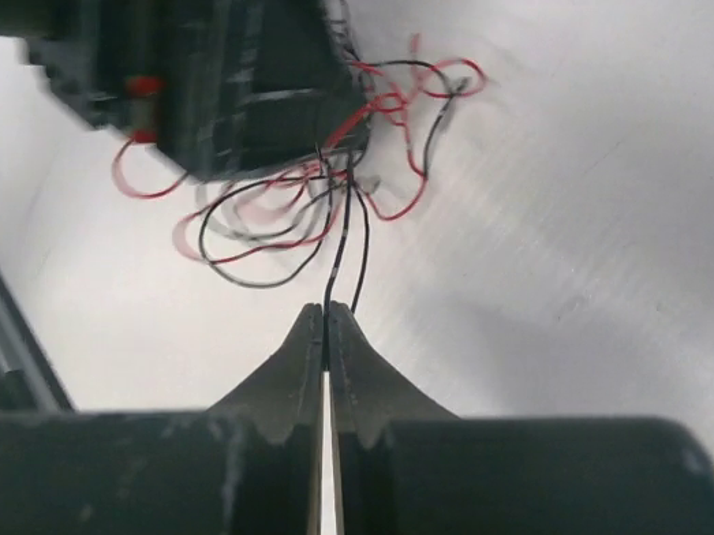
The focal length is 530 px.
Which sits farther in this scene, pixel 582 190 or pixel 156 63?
pixel 582 190

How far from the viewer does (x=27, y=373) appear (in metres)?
0.341

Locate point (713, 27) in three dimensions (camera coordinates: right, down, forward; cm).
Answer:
(10.5, -7.1, 15.9)

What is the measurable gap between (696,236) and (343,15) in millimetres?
161

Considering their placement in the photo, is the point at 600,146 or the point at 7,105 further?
the point at 7,105

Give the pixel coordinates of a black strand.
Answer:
[343, 239]

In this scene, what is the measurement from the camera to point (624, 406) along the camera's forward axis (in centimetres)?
16.6

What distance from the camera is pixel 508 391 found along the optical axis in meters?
0.184

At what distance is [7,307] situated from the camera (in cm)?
36.2

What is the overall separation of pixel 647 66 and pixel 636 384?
98mm

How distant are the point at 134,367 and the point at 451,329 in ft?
0.600

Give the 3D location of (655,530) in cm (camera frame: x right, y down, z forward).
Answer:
(1.7, 1.5, 3.0)

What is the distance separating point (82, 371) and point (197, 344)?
100 millimetres

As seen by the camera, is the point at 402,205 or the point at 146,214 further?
the point at 146,214

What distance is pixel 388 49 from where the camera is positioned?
21.6cm

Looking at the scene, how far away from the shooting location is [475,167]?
0.194m

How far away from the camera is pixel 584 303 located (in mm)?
173

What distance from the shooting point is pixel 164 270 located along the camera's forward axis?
278mm
